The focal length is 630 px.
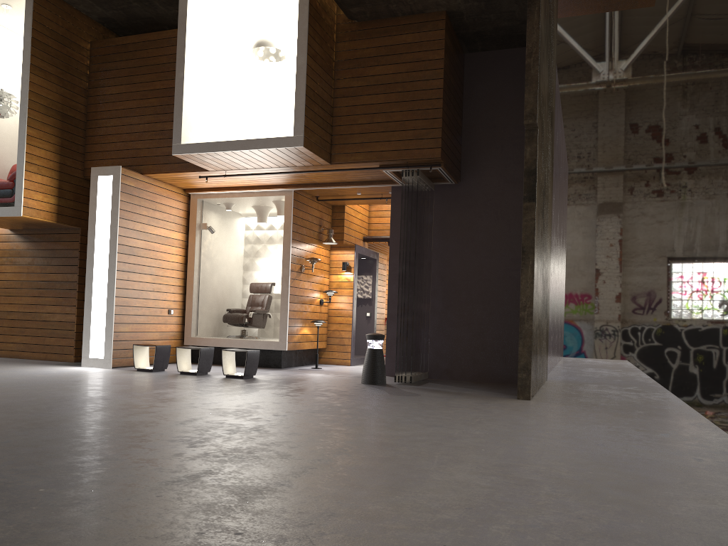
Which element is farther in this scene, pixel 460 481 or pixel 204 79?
pixel 204 79

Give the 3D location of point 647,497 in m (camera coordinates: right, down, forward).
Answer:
(1.44, 0.98, 3.21)

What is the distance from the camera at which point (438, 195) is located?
9857 mm

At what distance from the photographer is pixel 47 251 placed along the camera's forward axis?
418 inches

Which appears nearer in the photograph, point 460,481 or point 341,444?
point 460,481

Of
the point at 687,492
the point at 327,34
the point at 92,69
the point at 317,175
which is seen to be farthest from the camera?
the point at 92,69

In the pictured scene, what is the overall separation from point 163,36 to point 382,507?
30.9 ft

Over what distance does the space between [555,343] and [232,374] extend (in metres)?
8.11

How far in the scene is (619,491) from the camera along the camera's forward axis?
3303mm

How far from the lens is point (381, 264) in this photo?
15152mm

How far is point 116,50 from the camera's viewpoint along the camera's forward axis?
10306mm

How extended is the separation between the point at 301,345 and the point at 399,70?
15.9 feet

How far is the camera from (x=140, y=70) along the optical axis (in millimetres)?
10132

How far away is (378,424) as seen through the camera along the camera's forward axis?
5.22 meters

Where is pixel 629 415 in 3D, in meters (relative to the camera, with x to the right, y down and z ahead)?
(2.67, 1.12, 6.33)

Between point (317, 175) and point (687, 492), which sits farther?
point (317, 175)

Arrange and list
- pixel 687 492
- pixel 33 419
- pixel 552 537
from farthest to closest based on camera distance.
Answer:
1. pixel 33 419
2. pixel 687 492
3. pixel 552 537

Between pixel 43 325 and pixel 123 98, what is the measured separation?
4.00m

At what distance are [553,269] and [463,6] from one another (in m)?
5.79

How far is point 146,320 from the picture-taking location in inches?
403

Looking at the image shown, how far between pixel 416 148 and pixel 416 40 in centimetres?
150

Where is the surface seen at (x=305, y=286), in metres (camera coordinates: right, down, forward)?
(-1.03, -0.32, 11.10)

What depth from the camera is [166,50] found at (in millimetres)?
9979
